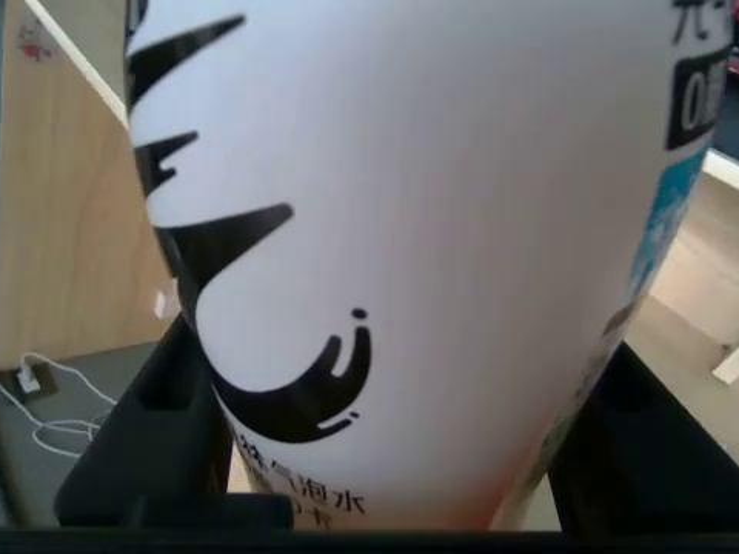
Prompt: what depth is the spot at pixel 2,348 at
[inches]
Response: 48.2 in

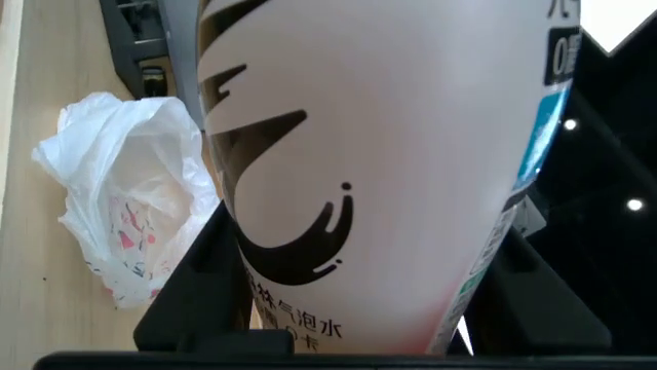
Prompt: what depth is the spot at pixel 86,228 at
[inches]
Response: 10.6 in

